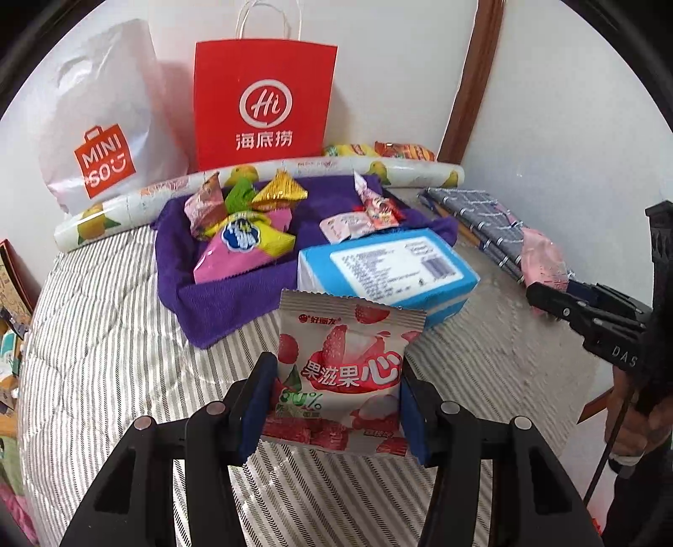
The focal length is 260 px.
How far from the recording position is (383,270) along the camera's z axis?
20.5cm

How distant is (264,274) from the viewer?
0.713ft

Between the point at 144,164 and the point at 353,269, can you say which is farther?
the point at 144,164

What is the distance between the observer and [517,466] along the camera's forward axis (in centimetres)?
4.4

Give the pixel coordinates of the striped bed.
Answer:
(105,337)

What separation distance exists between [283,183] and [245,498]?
0.307m

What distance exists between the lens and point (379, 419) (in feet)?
0.314

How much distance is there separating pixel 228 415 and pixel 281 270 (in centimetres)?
16.4

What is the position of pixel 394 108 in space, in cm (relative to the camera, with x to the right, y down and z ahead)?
(15.8, -46.1, 51.6)

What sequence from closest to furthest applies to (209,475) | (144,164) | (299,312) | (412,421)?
(209,475)
(412,421)
(299,312)
(144,164)

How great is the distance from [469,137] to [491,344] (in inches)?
26.83

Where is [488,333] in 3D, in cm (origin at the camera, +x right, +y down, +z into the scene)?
(17.6, 4.6, 25.0)

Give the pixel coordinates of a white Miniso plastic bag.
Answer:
[101,126]

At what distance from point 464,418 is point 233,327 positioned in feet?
0.636

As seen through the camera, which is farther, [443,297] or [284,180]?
[284,180]

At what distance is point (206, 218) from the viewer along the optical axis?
0.259 m

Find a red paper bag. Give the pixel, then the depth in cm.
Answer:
[264,105], 31.6 cm

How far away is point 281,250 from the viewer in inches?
9.73

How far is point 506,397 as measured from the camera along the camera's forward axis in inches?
7.71

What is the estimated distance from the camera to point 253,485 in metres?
0.130
